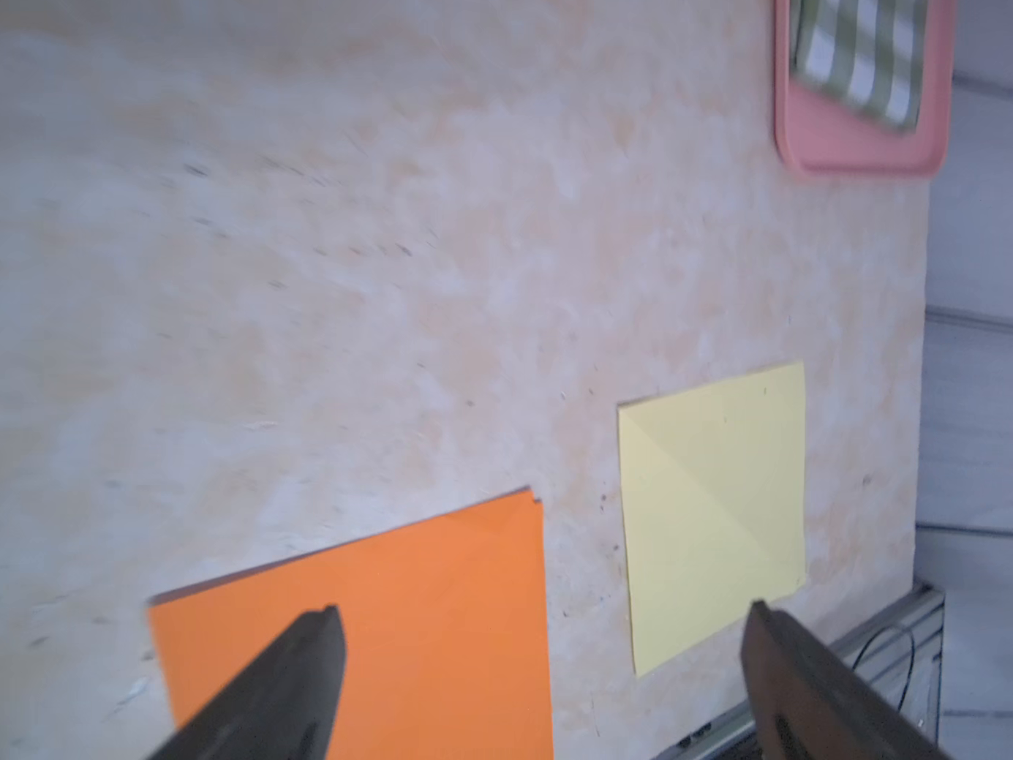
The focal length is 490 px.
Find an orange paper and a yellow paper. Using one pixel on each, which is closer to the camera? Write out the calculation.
Orange paper: pixel (436, 590), depth ≈ 27.6 cm
Yellow paper: pixel (709, 444), depth ≈ 36.3 cm
Depths: 27.6 < 36.3
Answer: orange paper
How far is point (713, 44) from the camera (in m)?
0.327
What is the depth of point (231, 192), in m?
0.215
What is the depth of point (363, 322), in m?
0.245
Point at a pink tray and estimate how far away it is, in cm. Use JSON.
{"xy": [826, 140], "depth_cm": 37.8}
